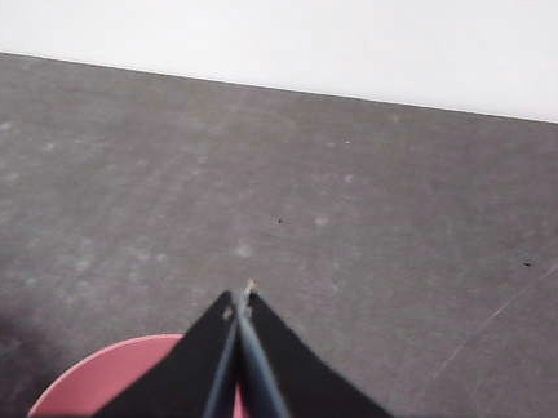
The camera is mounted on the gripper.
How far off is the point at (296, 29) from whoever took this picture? 75.4 cm
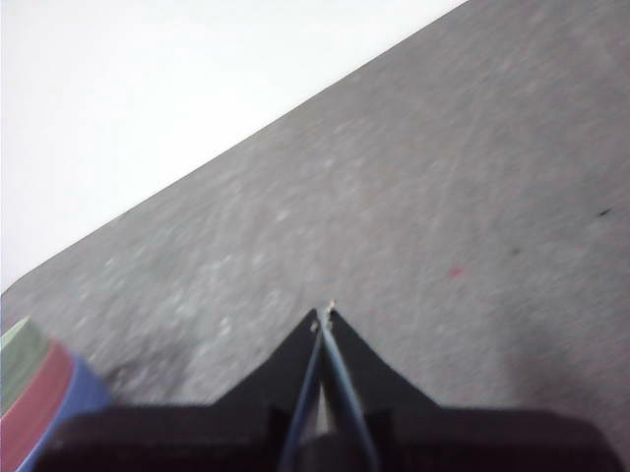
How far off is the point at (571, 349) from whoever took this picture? 21.0 cm
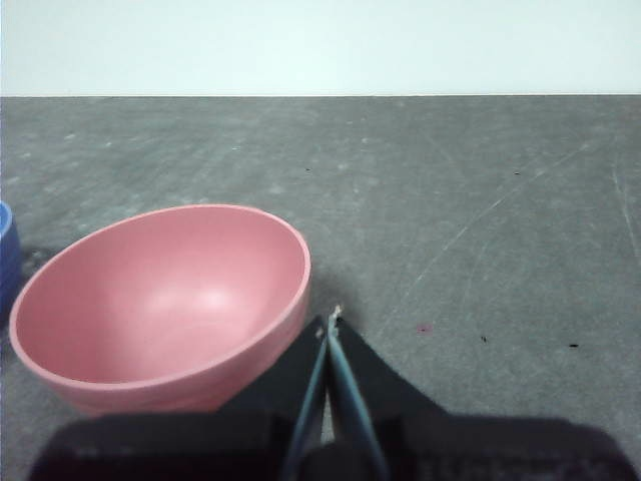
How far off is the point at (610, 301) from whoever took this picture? 30.7 cm
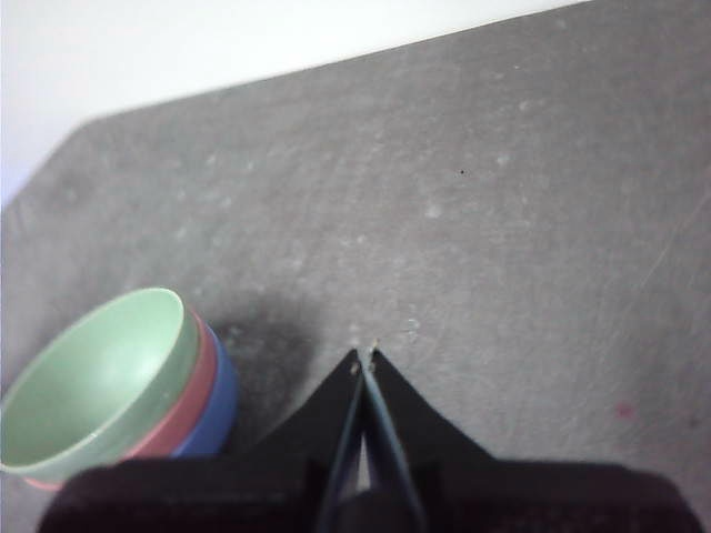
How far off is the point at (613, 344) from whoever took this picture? 34.2 cm
